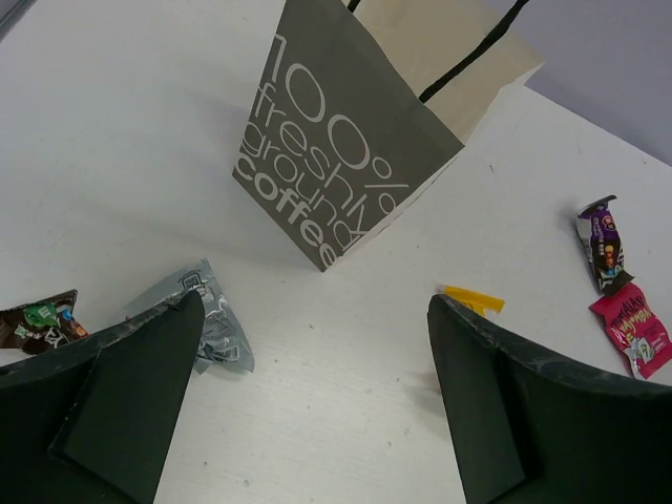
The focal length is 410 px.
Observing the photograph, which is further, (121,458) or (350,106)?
(350,106)

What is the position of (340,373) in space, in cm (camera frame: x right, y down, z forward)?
(1.1, 10.3, 36.4)

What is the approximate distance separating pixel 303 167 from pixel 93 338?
8.95 inches

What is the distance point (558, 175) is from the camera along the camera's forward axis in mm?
546

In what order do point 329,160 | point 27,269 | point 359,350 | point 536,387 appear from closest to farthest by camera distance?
point 536,387 → point 329,160 → point 27,269 → point 359,350

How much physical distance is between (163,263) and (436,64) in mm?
257

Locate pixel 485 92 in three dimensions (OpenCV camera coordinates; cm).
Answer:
(8.4, -8.7, 21.8)

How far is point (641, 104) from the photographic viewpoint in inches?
22.75

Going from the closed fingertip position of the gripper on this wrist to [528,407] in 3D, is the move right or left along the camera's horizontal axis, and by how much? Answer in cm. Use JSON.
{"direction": "right", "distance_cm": 4.1}

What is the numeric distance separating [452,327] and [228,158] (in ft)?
1.077

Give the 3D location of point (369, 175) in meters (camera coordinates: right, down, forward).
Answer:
(0.026, -0.050, 0.258)

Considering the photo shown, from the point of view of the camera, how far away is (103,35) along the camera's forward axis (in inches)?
15.62

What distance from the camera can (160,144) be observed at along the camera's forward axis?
0.379 meters

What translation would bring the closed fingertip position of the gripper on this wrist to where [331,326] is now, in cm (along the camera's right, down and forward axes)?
(0.8, 4.7, 22.5)

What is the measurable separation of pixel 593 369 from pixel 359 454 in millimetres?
305

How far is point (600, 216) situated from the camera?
1.571 feet

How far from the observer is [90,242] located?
332mm

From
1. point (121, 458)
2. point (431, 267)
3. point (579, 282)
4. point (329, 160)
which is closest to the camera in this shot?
point (121, 458)

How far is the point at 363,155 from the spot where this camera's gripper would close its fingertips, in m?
0.129

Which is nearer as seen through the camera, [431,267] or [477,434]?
[477,434]

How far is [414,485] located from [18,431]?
357 mm

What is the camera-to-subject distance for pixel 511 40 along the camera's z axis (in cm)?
22.1

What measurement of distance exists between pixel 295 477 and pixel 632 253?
518mm

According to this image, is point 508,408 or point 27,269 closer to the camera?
point 508,408

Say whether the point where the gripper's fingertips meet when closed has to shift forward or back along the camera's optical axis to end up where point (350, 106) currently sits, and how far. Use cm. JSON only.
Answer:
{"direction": "forward", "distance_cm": 8.2}

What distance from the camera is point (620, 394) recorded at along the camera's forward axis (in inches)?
2.18

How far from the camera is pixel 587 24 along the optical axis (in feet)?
1.657
